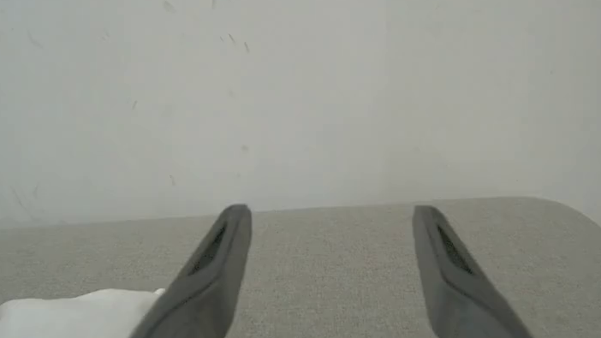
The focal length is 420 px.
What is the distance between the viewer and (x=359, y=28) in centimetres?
56.9

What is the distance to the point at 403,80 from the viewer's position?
0.60 m

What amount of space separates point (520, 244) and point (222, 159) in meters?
0.44

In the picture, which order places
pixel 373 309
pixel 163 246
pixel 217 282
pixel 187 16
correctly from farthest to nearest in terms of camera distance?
pixel 187 16 → pixel 163 246 → pixel 373 309 → pixel 217 282

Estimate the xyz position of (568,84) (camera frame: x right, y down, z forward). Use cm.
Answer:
(39.2, -12.4, 58.5)

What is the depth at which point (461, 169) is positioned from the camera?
65.5 cm

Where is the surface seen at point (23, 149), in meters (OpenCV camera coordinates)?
(-0.429, -0.031, 0.682)

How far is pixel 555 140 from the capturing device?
625mm

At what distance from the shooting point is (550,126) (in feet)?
2.02

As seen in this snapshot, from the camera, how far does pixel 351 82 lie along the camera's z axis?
60.4 cm

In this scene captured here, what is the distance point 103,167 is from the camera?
68.8 centimetres

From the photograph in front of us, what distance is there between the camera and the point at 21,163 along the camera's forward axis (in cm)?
69.2

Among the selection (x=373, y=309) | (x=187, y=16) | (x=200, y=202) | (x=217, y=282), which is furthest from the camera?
(x=200, y=202)

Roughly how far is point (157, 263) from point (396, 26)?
1.372 ft

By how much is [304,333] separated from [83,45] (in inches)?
19.87

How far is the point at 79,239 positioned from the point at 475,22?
57.3cm

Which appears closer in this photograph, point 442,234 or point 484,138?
point 442,234

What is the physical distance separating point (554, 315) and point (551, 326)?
0.01 metres

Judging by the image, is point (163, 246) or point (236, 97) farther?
point (236, 97)

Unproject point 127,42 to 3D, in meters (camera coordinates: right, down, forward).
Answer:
(-0.238, -0.175, 0.597)

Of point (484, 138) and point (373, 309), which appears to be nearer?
point (373, 309)

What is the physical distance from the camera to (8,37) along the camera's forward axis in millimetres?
603

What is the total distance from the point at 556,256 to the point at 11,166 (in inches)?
30.50
